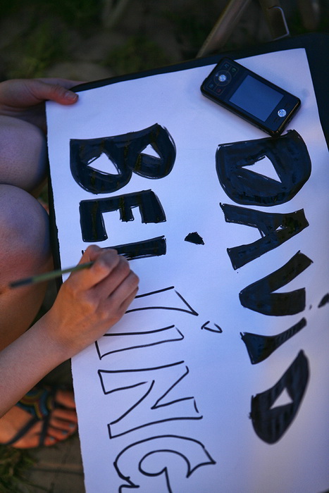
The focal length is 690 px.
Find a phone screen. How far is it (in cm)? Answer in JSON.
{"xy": [256, 98], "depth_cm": 75.0}
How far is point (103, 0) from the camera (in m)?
1.218
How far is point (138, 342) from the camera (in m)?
0.705
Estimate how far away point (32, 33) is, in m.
1.248
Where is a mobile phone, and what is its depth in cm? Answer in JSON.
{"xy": [250, 96], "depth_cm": 75.2}
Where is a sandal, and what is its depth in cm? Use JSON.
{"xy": [37, 410], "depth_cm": 102.0}
